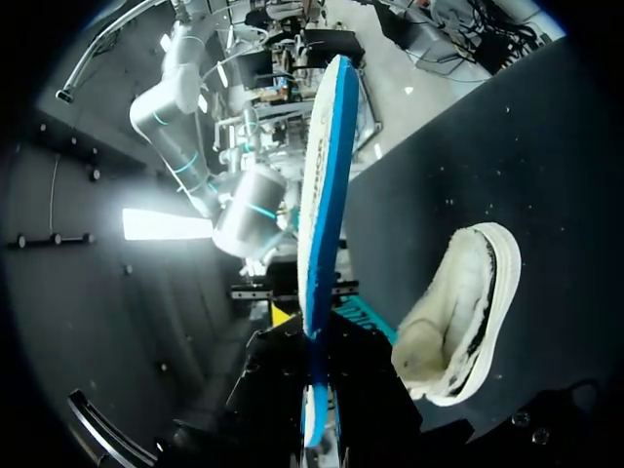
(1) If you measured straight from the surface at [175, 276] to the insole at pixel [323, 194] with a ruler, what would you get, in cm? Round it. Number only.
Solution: 348
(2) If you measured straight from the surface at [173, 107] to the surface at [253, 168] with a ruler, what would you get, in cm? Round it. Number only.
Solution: 28
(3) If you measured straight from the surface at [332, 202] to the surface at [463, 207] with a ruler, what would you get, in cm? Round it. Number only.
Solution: 21
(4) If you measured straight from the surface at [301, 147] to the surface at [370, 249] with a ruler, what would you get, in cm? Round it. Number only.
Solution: 362
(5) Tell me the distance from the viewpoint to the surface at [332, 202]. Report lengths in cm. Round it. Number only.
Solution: 7
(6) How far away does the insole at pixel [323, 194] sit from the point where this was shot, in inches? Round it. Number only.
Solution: 3
